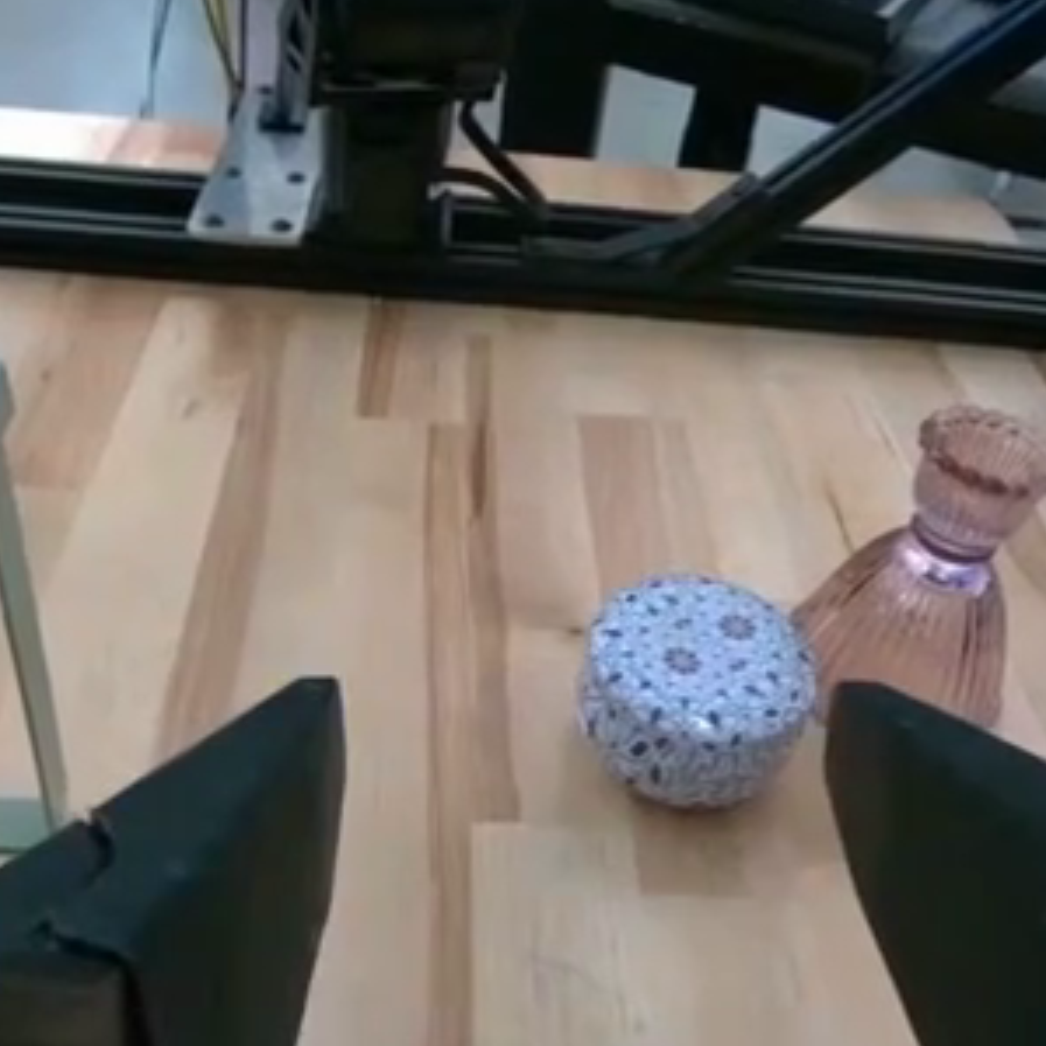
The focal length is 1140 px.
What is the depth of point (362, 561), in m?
0.381
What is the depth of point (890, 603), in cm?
33.3
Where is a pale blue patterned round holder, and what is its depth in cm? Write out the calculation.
Position in the image: (701, 662)
Endpoints: (582, 690), (813, 690)
Size in the image = 813 - 582 = 231 px
Physical size ~ 6.1 cm
Distance = focal length * physical size / size in the image = 1140 * 6.1 / 231 = 30.1 cm
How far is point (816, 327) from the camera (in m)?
0.534
